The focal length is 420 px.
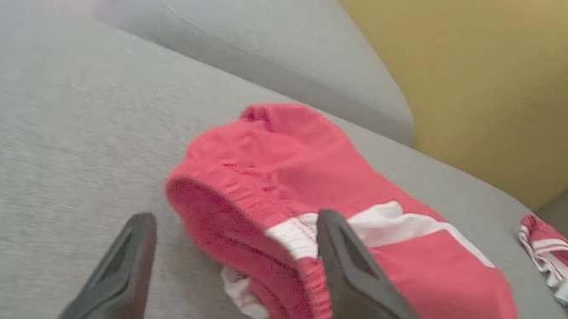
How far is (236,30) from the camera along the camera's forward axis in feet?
2.09

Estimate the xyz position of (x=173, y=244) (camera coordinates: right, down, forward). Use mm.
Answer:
(-61, 47, 221)

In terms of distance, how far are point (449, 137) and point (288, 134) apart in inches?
26.05

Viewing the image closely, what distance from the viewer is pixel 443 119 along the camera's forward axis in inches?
33.45

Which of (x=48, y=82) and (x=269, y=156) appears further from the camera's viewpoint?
(x=48, y=82)

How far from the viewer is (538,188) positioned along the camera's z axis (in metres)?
0.89

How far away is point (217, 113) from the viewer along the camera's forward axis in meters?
0.35

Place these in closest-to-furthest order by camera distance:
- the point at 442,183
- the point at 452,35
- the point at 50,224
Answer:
1. the point at 50,224
2. the point at 442,183
3. the point at 452,35

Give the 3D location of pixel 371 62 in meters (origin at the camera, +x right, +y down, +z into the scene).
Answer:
(0.174, -0.197, 0.882)

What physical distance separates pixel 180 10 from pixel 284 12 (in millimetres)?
219

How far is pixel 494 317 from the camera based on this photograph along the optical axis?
0.19 m

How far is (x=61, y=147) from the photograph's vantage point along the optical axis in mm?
226

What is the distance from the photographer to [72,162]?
22.2 cm

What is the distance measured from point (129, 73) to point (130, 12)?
0.36 m

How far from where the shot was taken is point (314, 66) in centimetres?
70.3

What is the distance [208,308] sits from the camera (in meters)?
0.21

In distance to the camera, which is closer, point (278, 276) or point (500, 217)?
point (278, 276)

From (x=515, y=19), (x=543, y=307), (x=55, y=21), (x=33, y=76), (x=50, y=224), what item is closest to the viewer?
(x=50, y=224)

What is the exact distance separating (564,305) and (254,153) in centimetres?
42.5

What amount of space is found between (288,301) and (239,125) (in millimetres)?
99

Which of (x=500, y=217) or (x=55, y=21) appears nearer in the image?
(x=55, y=21)

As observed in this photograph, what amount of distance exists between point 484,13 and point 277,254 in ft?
2.75

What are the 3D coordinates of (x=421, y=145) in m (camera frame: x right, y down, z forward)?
(0.274, -0.026, 0.876)
